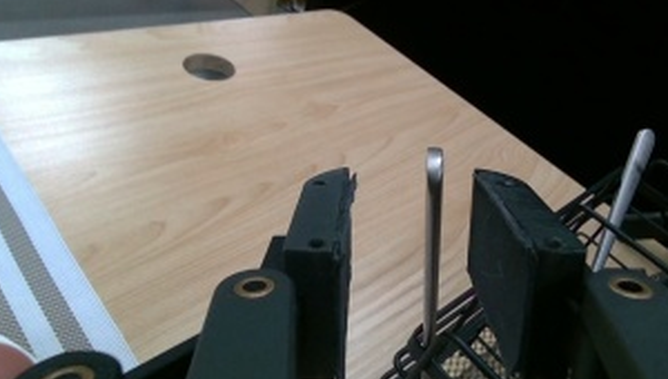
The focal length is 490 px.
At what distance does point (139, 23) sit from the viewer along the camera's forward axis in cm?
181.6

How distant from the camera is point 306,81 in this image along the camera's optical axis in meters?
0.505

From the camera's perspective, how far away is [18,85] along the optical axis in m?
0.396

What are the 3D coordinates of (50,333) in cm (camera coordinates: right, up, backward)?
(-14.5, -7.4, -25.8)

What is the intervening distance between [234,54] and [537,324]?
1.585ft

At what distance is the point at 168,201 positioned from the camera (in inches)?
13.49

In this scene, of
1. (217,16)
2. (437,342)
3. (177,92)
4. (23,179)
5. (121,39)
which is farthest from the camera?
(217,16)

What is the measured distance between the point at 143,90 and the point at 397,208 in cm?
24.2

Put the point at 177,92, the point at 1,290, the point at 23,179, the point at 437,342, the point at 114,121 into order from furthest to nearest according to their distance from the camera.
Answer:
the point at 177,92 > the point at 114,121 > the point at 23,179 > the point at 1,290 > the point at 437,342

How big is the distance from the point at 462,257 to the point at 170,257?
0.690 ft

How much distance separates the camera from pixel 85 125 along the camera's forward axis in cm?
38.0

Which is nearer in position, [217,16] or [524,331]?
[524,331]

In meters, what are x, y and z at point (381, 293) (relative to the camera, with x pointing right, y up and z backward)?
(0.033, -0.070, -0.326)

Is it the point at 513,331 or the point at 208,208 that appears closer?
the point at 513,331

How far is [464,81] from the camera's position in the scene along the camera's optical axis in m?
1.360

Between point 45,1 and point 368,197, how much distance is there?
1.861 m

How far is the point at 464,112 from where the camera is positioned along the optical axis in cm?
53.8

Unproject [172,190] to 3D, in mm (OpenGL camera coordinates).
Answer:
(-113, -1, -351)

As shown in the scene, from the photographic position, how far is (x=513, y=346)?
0.081m

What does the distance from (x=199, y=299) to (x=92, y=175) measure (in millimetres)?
126

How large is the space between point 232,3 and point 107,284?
6.783 feet

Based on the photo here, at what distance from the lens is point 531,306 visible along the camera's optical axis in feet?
0.247
